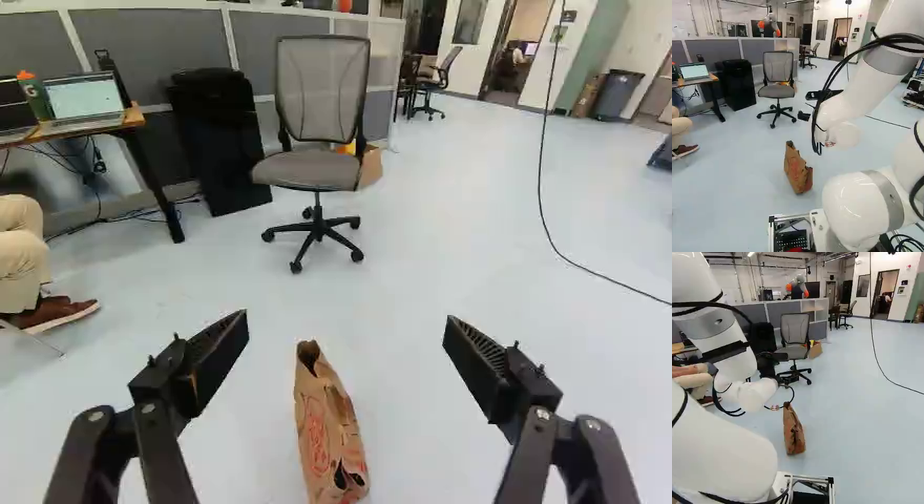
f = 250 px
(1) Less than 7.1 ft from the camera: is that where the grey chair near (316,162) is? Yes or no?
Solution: yes
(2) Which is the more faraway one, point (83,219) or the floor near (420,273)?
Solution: point (83,219)
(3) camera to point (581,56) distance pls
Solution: 16.0 ft
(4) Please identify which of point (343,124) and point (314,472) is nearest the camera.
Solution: point (314,472)
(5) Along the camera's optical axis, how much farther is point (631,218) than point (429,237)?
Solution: 0.9 ft
